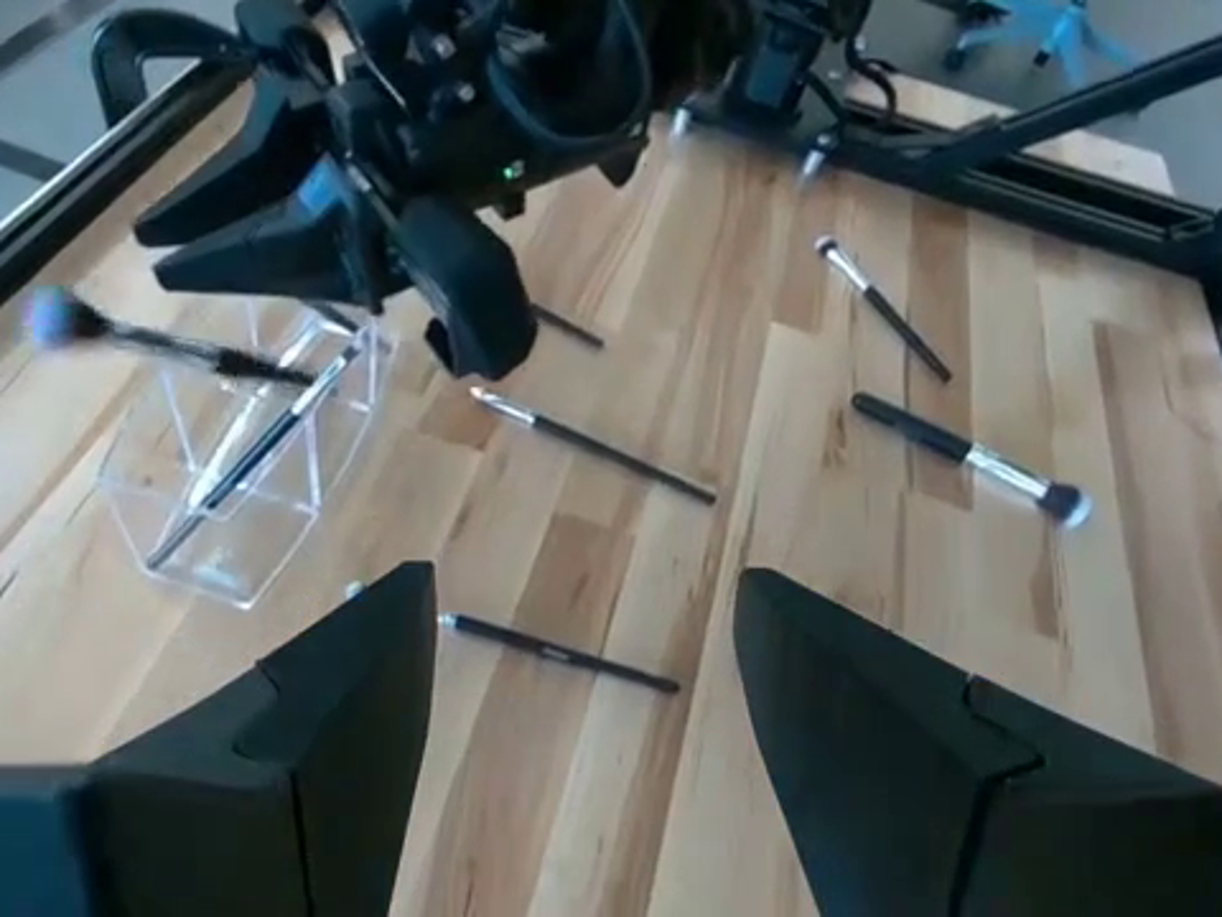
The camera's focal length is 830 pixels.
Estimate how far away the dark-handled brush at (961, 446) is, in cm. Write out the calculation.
Actual span: about 13.8 cm
Edges: (864, 392), (1087, 516)
Span in the image = sqrt((1087 - 864)^2 + (516 - 392)^2) = 255 px
Distance = focal length * actual span / span in the image = 830 * 13.8 / 255 = 44.9 cm
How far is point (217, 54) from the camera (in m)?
0.567
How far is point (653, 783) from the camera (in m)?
0.345
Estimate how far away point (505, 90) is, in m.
0.282
